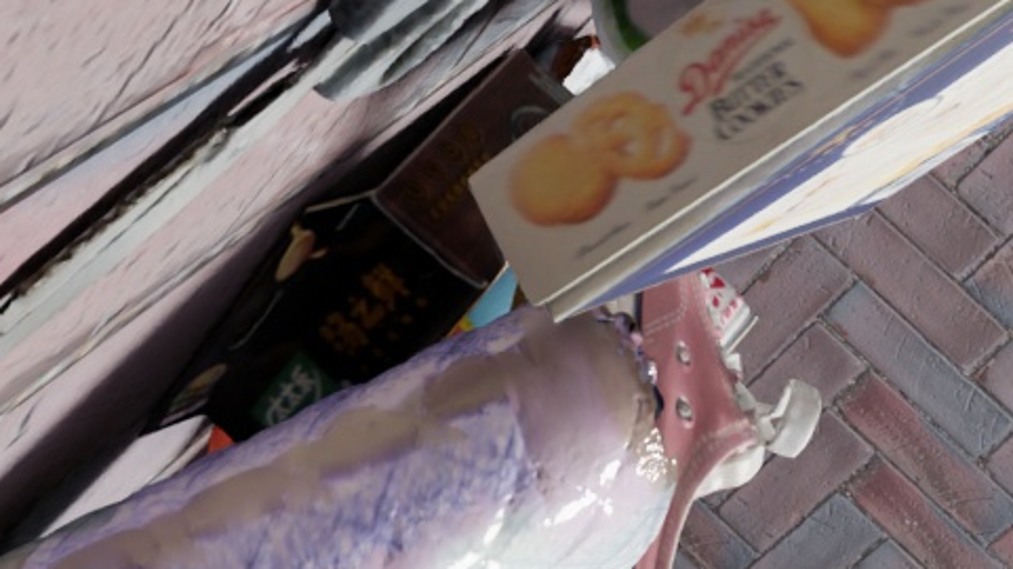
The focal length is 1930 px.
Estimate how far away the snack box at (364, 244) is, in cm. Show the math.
Endpoints: (147, 420), (574, 92)
True size ≈ 16.3 cm
Size in pixels = √((574 - 147)² + (420 - 92)²) = 538 px
Depth = focal length · true size / size in pixels = 1930 · 16.3 / 538 = 58.5 cm
